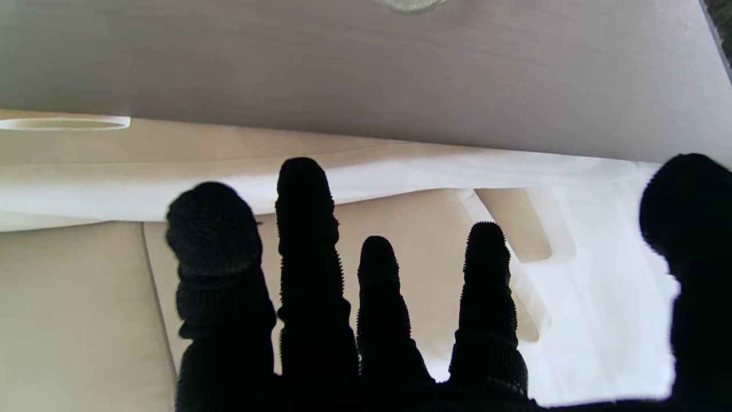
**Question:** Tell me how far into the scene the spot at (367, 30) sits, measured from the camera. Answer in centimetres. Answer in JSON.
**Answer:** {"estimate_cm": 25.8}

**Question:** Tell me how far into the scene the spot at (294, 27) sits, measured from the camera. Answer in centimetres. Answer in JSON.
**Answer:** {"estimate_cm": 25.2}

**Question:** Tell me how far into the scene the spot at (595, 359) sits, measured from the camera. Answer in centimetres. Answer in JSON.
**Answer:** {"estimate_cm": 40.8}

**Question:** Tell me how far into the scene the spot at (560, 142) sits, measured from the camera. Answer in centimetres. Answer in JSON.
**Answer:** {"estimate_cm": 47.6}

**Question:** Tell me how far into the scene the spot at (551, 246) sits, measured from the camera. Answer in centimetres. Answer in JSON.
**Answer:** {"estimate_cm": 45.3}

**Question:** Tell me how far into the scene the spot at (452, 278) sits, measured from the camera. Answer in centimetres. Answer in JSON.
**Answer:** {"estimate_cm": 38.7}

